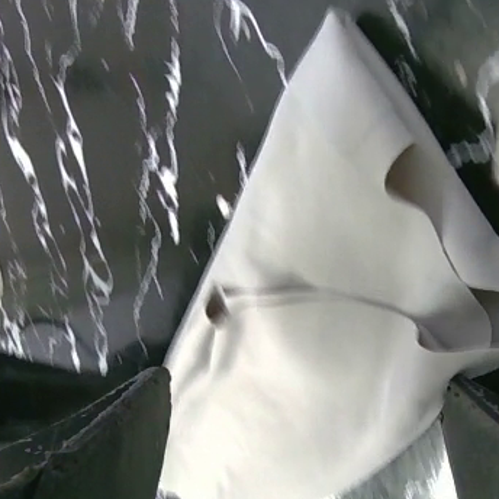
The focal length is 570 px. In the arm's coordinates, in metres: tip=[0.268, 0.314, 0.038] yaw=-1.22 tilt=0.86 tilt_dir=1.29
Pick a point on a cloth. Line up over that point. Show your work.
Cloth: pixel (359, 283)
Spot straight below the gripper: (353, 358)
Gap right in the picture ≈ 0.001 m
Gap up in the picture ≈ 0.023 m
Picture right, in the arm's axes = (cos(yaw), sin(yaw)) = (cos(-1.22), sin(-1.22)) = (0.344, -0.939)
Picture up, in the arm's axes = (-sin(yaw), cos(yaw)) = (0.939, 0.344)
Move = gap right × picture right + gap up × picture up = 0.001 × (0.344, -0.939) + 0.023 × (0.939, 0.344) = (0.022, 0.007) m
New position = tip + move = (0.268, 0.314) + (0.022, 0.007) = (0.290, 0.321) m
Distance to move = √(0.022² + 0.007²) = 0.023 m
Lined up before the move (within 0.02 m)? 0.023 ≥ 0.02, so no
